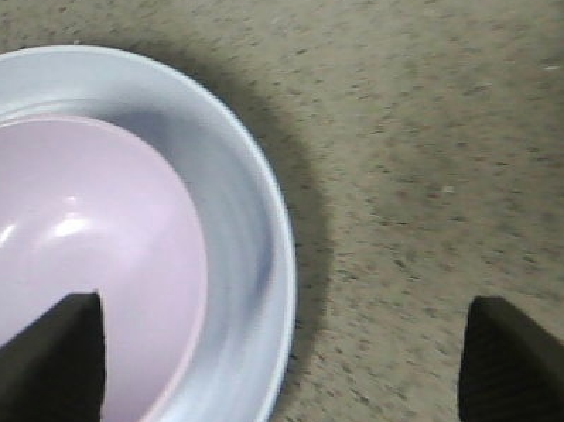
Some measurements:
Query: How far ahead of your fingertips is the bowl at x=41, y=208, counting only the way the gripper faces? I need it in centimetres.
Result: 17.0 cm
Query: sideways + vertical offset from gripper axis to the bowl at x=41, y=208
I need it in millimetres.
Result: left: 102 mm and down: 49 mm
